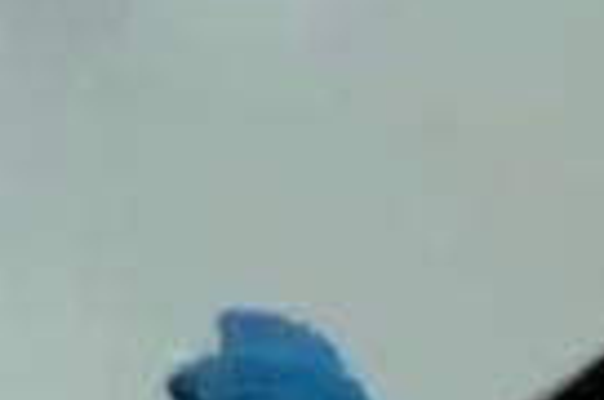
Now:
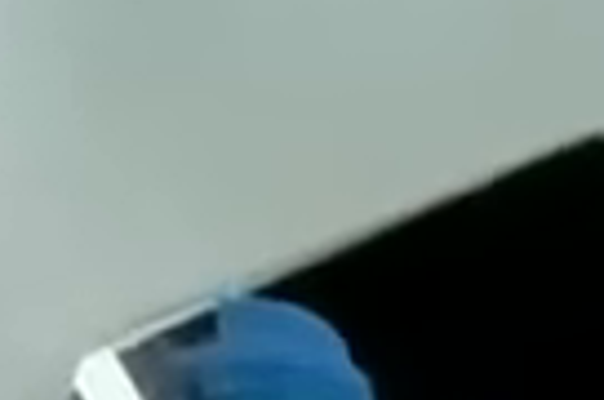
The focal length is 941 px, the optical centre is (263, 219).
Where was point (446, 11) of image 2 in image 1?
[400, 144]
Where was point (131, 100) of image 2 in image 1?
[30, 293]
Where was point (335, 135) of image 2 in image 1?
hidden
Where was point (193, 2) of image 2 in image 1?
[99, 149]
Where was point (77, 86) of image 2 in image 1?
out of view
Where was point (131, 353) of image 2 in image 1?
out of view
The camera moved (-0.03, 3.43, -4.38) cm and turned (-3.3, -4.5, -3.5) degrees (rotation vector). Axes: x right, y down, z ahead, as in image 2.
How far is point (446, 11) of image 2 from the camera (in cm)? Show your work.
Same point in image 1: (400, 144)
Lens distortion: too large to triangulate
Depth ~ 28.7 cm
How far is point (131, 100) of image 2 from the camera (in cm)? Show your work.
Same point in image 1: (30, 293)
Lens distortion: too large to triangulate
Depth ~ 25.0 cm
